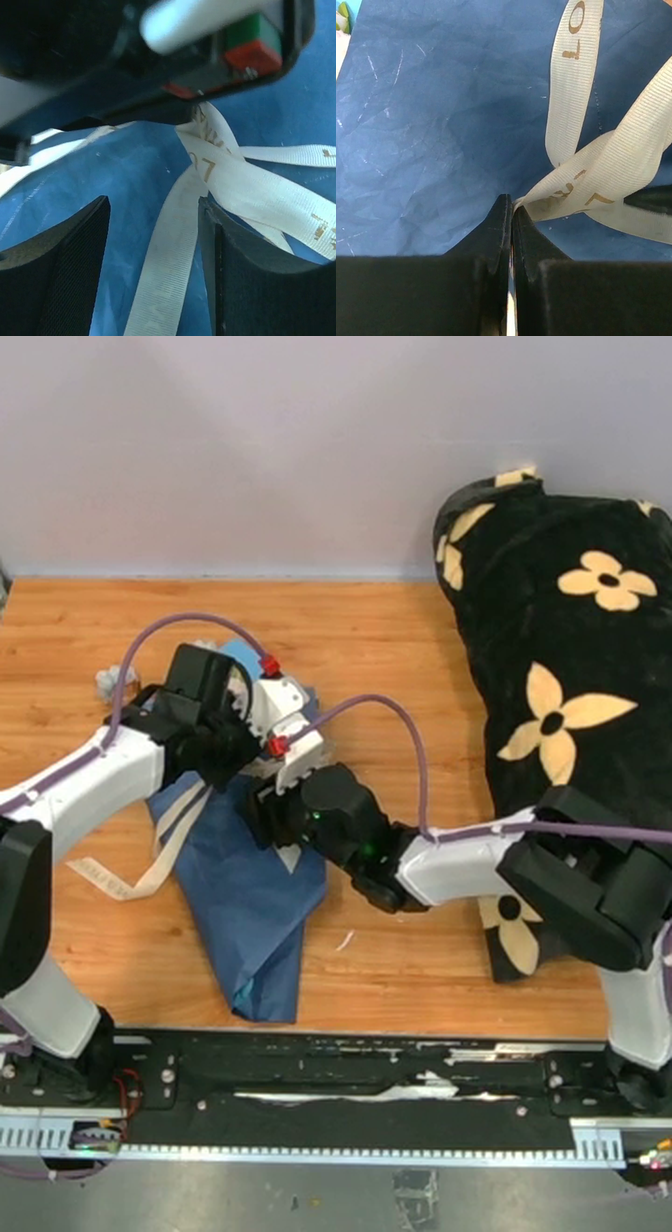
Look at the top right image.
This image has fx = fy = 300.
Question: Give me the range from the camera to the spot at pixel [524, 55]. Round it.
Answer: 13 cm

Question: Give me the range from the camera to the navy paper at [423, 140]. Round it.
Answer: 14 cm

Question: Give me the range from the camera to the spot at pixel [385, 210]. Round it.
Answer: 16 cm

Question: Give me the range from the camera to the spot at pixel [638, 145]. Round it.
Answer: 11 cm

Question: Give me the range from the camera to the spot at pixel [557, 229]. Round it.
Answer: 17 cm

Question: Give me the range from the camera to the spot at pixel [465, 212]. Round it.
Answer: 17 cm

